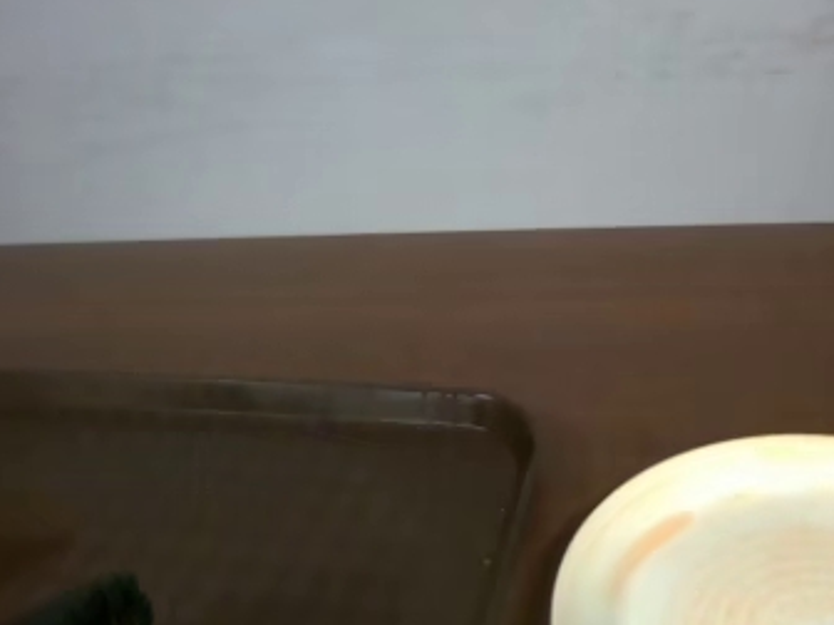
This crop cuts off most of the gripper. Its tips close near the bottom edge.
### gripper to the white plate seen at (753,561): go left or go right?
For the white plate seen at (753,561), it's right.

### Would the hand remain short of the white plate seen at (753,561) following a 41 centimetres forward move along its axis? True or false?
False

